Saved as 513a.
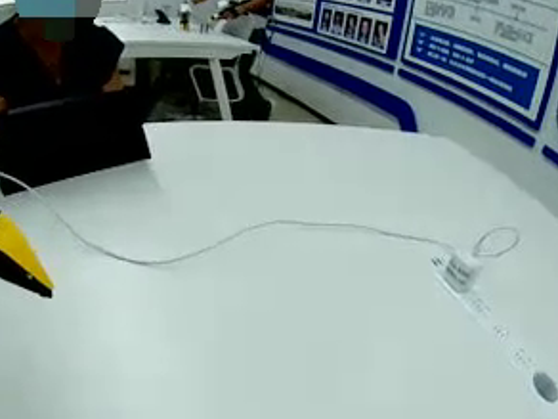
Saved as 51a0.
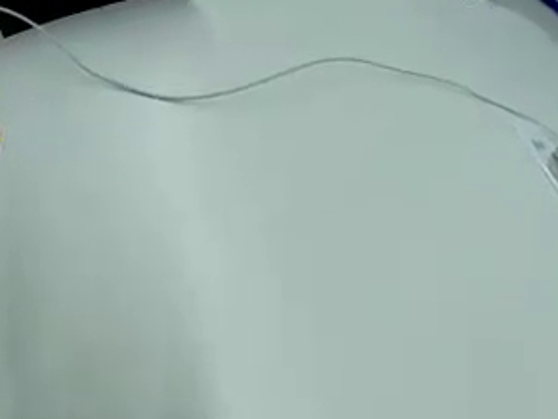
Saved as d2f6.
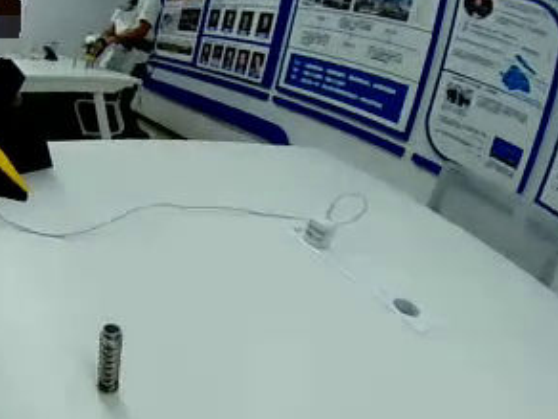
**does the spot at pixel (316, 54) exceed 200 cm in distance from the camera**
Yes.

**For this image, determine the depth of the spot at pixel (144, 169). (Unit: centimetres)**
Approx. 70.7 cm.

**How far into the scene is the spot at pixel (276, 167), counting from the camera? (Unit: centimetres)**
Approx. 96.1 cm.

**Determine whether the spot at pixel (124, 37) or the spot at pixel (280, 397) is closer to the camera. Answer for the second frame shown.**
The spot at pixel (280, 397).

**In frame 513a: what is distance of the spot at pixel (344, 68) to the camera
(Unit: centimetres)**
Approx. 331.7 cm.

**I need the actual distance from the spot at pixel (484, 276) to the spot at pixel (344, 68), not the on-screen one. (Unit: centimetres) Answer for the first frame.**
Approx. 312.8 cm.

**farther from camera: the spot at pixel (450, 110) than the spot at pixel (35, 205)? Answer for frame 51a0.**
Yes.

